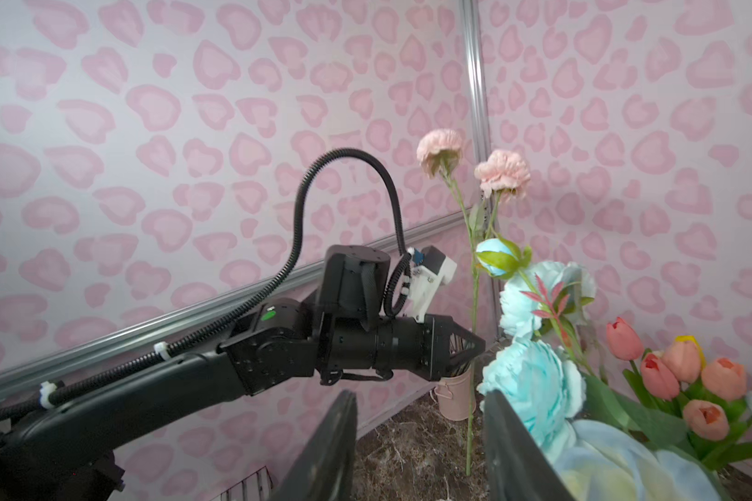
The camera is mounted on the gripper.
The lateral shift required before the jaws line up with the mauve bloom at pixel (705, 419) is 0.29 m to the right.
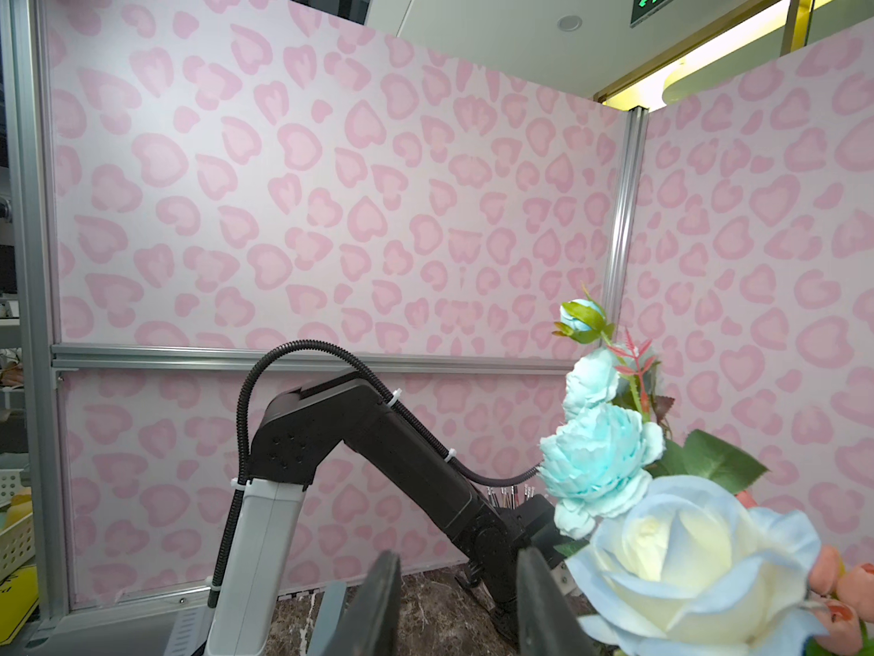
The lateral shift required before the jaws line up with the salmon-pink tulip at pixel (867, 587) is 0.34 m to the right.
